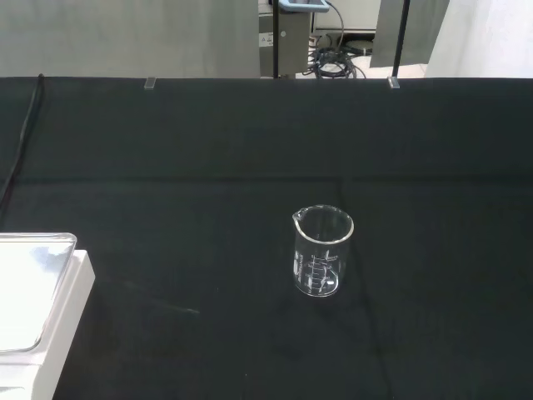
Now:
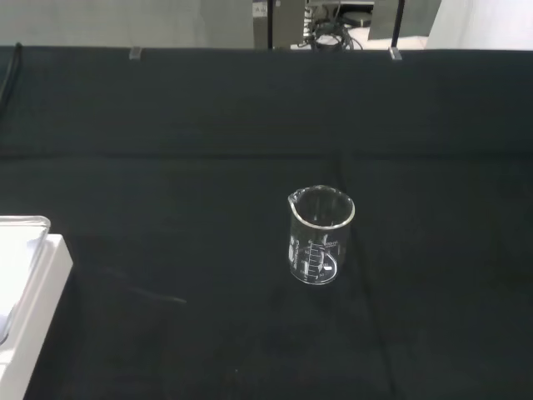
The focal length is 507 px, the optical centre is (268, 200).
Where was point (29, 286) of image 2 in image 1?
[58, 296]
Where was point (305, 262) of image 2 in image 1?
[308, 275]
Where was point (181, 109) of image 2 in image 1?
[193, 135]
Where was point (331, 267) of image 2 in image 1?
[333, 281]
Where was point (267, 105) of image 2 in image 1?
[273, 131]
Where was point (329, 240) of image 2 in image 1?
[330, 255]
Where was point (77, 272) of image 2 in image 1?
[99, 284]
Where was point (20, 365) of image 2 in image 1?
[50, 367]
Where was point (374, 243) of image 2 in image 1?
[373, 259]
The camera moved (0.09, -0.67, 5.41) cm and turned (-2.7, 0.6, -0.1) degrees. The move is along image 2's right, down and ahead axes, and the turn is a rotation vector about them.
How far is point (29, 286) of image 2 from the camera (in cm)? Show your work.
Same point in image 1: (58, 296)
Lens distortion: small
Without the rotation = (58, 296) rotated by (2.7, -0.6, 0.1) degrees = (53, 271)
Parallax in x = 53 − 29 = 24 px
Pixels from centre = 53 − 268 = -215 px
Depth = (focal length × move right − pixels from centre × move ahead) ÷ parallax = (507 × 0.09 − (-215) × 5.41) ÷ 24 = (45.63 − (-1163.15)) ÷ 24 = 1208.78 ÷ 24 = 50.4 cm
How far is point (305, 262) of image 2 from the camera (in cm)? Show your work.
Same point in image 1: (308, 275)
Lens distortion: small
Without the rotation = (308, 275) rotated by (2.7, -0.6, 0.1) degrees = (302, 251)
Parallax in y = 251 − 262 = -11 px
Pixels from centre = 251 − 200 = 51 px
Depth = (focal length × move down − pixels from centre × move ahead) ÷ parallax = (507 × (-0.67) − 51 × 5.41) ÷ (-11) = (-339.69 − 275.91) ÷ (-11) = -615.6 ÷ (-11) = 56.0 cm
